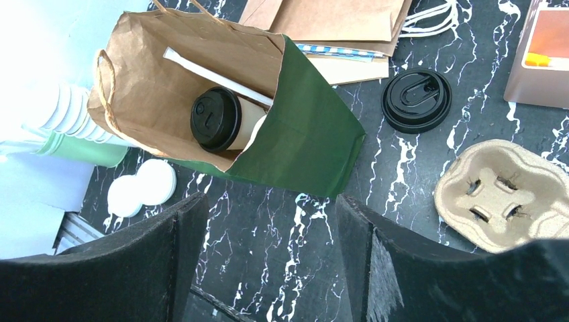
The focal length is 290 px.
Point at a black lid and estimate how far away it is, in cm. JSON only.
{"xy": [417, 93], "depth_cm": 38.5}
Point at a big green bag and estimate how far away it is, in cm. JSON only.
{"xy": [299, 157], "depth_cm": 28.3}
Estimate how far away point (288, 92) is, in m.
0.228
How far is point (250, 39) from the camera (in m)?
0.242
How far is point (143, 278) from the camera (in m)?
0.083
